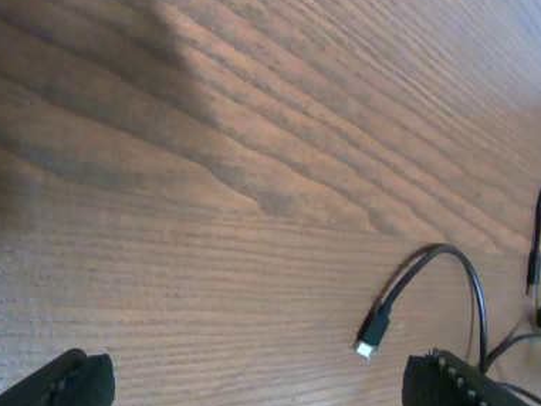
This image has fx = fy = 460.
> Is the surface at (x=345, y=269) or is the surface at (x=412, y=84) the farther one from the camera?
The surface at (x=412, y=84).
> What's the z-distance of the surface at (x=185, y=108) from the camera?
16.6 centimeters.
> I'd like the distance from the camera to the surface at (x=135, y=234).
15.4 centimeters.
